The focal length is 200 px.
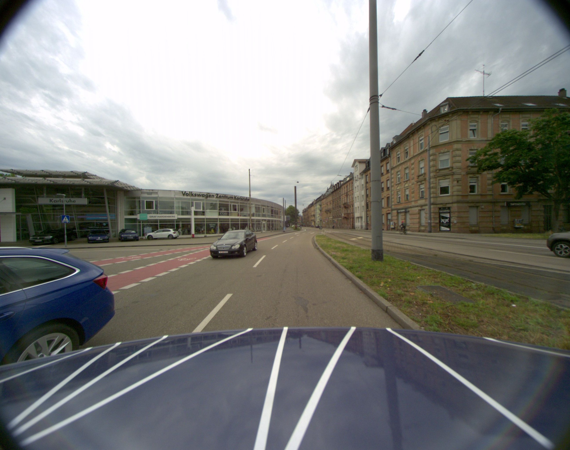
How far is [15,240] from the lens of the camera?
22994mm

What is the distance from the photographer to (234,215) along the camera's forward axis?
3670cm

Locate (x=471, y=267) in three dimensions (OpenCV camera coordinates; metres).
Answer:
(6.82, 1.49, 7.38)

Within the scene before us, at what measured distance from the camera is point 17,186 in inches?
939

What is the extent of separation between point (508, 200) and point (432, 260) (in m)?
27.5

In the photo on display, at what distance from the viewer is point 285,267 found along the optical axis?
308 inches

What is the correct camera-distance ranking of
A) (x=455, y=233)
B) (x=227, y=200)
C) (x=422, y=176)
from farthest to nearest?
1. (x=227, y=200)
2. (x=422, y=176)
3. (x=455, y=233)

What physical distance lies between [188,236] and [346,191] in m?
49.8

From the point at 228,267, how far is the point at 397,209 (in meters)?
35.5

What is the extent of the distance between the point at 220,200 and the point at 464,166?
3547 centimetres

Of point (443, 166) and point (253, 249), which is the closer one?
point (253, 249)

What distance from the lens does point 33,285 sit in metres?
2.05

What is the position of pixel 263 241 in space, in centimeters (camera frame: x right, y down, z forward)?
(-259, 164, 2264)

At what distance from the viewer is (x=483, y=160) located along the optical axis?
20.4 m

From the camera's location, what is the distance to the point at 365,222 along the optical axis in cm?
4986

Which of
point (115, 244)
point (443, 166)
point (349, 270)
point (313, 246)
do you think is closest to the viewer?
point (349, 270)

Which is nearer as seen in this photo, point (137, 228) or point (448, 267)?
point (448, 267)

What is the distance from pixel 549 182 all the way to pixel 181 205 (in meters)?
46.2

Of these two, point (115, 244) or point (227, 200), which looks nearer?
point (115, 244)

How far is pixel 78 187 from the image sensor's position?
25.2 m

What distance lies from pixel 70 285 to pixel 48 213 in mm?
38345

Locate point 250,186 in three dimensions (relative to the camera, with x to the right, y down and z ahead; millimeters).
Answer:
(-6759, -7802, 38344)

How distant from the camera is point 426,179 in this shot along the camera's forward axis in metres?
28.1
